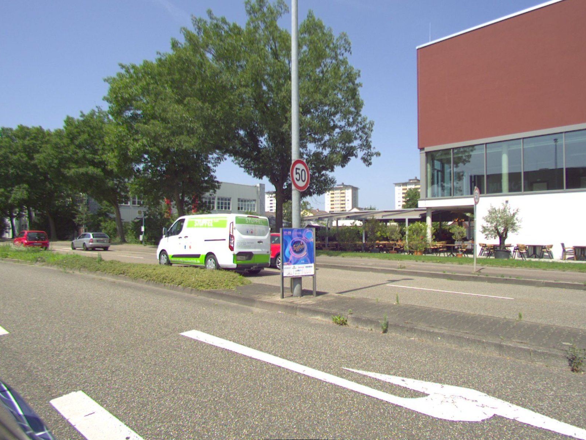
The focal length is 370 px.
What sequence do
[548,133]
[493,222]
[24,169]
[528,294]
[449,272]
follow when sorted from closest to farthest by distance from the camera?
[528,294] < [449,272] < [493,222] < [548,133] < [24,169]

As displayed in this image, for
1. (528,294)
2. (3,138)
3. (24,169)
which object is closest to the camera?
(528,294)

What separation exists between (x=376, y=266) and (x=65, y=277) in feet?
37.0

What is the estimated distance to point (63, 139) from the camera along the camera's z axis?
3710 centimetres

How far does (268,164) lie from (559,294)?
669 inches

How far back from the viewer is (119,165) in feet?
94.5

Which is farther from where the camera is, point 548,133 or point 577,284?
point 548,133

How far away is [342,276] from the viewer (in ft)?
41.9

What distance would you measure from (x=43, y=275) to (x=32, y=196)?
154 ft

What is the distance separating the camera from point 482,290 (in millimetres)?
9726

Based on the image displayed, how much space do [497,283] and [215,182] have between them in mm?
27279

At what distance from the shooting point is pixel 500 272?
12828mm

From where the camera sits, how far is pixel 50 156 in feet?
118

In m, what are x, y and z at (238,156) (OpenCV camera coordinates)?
(-3.92, -4.47, 26.79)

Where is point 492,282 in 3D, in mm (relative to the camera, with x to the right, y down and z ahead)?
(6519, 1996, 11795)

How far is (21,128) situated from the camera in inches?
2032

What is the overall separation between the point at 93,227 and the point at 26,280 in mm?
52194

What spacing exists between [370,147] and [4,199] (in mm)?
52434

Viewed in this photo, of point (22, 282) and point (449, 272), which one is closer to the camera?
point (22, 282)

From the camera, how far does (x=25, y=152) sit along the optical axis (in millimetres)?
51280

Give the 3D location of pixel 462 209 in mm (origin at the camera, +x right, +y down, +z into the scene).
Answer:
(12415, -764, 26341)

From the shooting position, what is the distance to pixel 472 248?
22.9 metres

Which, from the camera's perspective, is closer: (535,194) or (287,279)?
(287,279)
